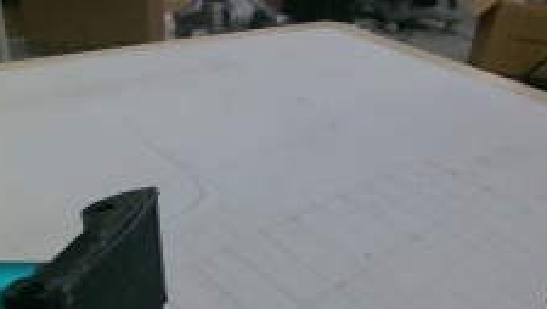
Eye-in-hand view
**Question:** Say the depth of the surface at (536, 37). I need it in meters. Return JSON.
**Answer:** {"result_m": 2.640}

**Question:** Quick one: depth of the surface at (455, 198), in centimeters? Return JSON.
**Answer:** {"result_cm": 29.4}

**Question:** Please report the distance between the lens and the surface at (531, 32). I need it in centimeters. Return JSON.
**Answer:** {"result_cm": 263.4}

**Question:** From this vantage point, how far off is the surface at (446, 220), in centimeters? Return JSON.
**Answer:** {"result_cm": 27.2}

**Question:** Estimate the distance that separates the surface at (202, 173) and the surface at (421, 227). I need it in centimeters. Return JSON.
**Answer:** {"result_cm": 12.0}

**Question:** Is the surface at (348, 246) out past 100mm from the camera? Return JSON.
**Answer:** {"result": true}

